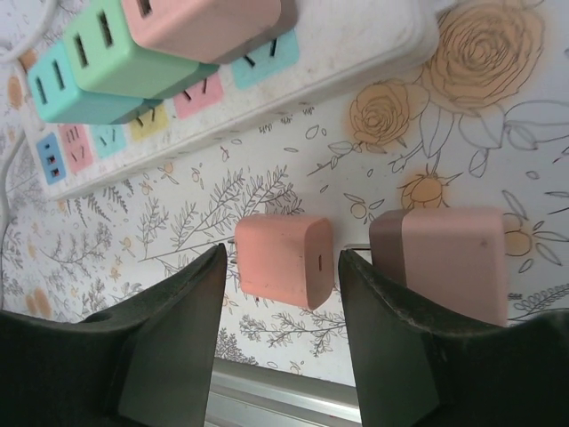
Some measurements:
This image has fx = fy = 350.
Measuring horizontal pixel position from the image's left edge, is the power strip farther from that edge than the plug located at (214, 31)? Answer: yes
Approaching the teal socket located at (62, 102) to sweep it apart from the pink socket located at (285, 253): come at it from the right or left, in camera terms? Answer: right
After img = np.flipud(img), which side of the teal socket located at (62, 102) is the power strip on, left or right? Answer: right
